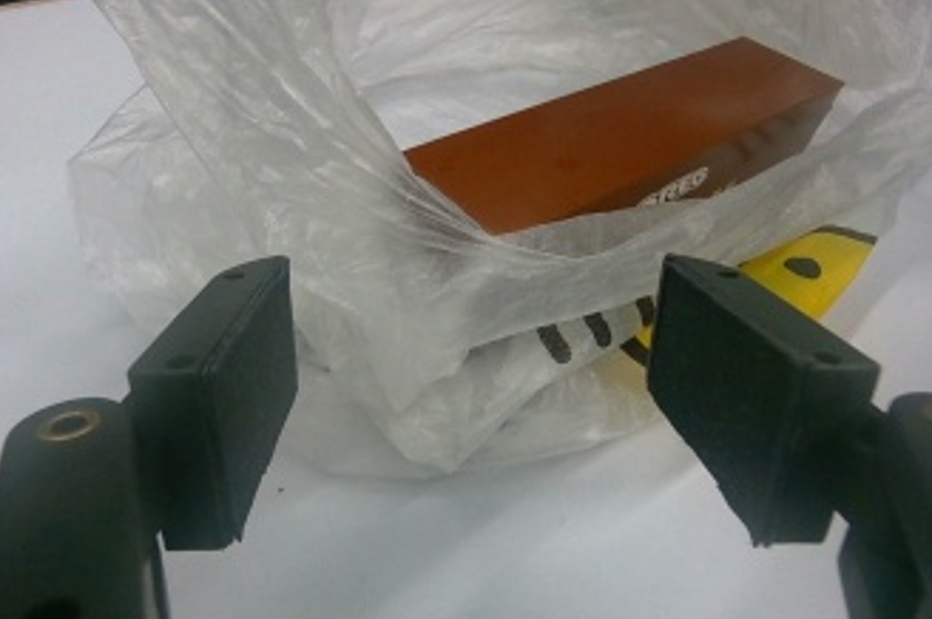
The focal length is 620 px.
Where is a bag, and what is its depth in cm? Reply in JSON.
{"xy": [467, 325], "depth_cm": 14.5}
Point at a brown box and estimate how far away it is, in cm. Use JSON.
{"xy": [657, 137], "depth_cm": 20.5}
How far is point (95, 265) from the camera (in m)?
0.188
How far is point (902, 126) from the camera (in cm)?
21.8
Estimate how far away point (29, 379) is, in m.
0.187
